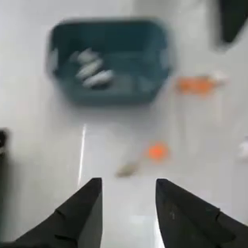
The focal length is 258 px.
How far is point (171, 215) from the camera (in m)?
0.085
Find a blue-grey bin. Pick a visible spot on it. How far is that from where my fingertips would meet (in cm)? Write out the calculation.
Where the fingertips would meet: at (130, 189), depth ≈ 11.0 cm
Blue-grey bin: at (108, 60), depth ≈ 37.7 cm
Forward = object depth − fingertip depth = 37.7 − 11.0 = 26.7 cm
Right of the fingertips ≈ -0.7 cm
Down from the fingertips ≈ -14.3 cm
Distance = √(forward² + right² + down²) = √(26.7² + (-0.7)² + (-14.3)²) = 30.3 cm
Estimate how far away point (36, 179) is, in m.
0.313
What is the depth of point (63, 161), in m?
0.322
